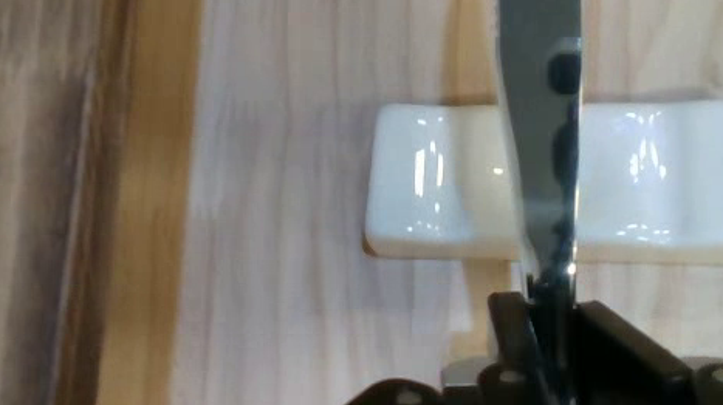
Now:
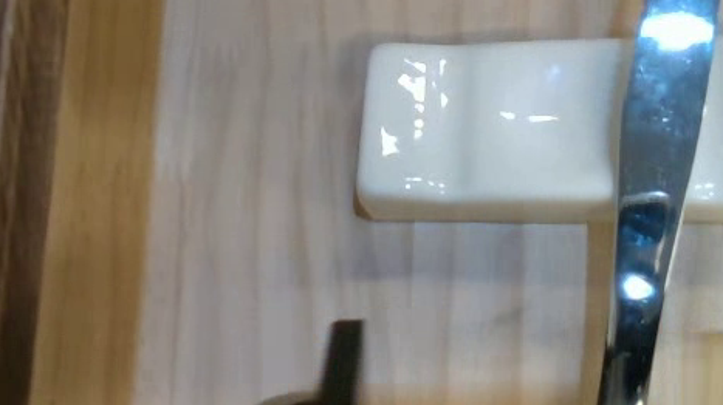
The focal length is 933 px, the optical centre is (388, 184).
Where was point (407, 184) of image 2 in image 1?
[409, 227]
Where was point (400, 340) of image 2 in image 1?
[402, 364]
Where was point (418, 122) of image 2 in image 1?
[419, 174]
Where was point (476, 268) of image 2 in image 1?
[469, 300]
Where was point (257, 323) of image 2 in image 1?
[278, 348]
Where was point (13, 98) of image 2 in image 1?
[88, 164]
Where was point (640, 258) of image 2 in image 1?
moved
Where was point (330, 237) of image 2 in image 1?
[342, 272]
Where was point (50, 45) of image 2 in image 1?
[116, 120]
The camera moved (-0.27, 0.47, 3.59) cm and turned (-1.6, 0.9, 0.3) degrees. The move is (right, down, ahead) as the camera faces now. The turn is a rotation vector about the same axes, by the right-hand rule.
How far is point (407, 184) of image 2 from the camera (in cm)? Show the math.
Same point in image 1: (409, 227)
Lens distortion: small
Without the rotation = (409, 227) rotated by (1.6, -0.9, -0.3) degrees = (394, 201)
Shift in y = 201 − 184 = 17 px
Pixels from centre = 201 − 184 = 17 px
Depth = (focal length × move down − pixels from centre × move ahead) / shift = (933 × 0.47 − 17 × 3.59) / 17 = (438.51 − 61.03) / 17 = 377.48 / 17 = 22.2 cm
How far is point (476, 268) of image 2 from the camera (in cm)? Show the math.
Same point in image 1: (469, 300)
Lens distortion: small
Without the rotation = (469, 300) rotated by (1.6, -0.9, -0.3) degrees = (455, 273)
Shift in x = 455 − 476 = -21 px
Pixels from centre = 455 − 388 = 67 px
Depth = (focal length × move right − pixels from centre × move ahead) / shift = (933 × (-0.27) − 67 × 3.59) / (-21) = (-251.91 − 240.53) / (-21) = -492.44 / (-21) = 23.4 cm
